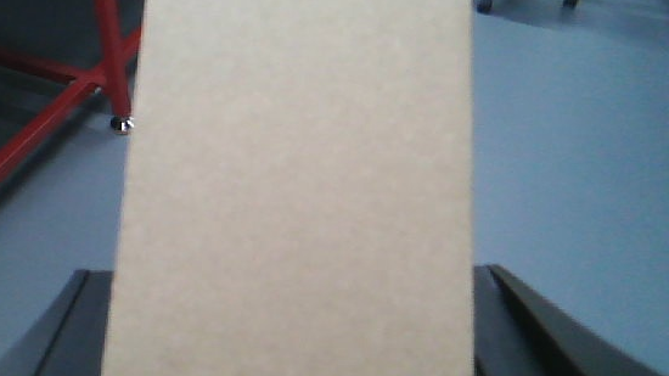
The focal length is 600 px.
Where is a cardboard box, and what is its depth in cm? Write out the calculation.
Position in the image: (299, 150)
Opposite edges: (127, 163), (471, 163)
Size in pixels = 471 − 127 = 344 px
True size ≈ 4.6 cm
Distance = focal length × true size / size in pixels = 600 × 4.6 / 344 = 8.0 cm
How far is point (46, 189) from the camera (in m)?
1.283
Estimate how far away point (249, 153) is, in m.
0.081
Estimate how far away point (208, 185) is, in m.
0.080
